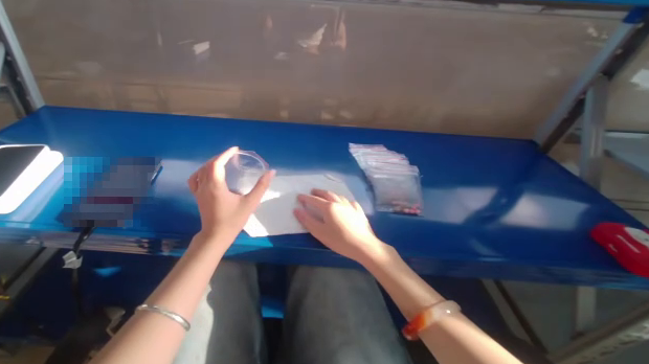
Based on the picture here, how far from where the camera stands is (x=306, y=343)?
465 millimetres

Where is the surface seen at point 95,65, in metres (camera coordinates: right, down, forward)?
(-0.881, -0.581, 1.093)

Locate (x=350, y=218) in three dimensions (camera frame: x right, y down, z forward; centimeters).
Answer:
(3.0, 5.6, 44.8)

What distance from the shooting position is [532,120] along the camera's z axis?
41.35 inches

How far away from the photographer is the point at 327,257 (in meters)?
0.501

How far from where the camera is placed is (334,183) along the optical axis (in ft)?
1.841

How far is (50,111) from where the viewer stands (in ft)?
2.152

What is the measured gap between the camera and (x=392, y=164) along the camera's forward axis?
1.950ft

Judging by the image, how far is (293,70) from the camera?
3.738 feet

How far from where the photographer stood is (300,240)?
46.9 centimetres

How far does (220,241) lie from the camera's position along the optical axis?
1.305 ft

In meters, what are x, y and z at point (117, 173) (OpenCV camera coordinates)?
(-0.307, -0.013, 0.471)
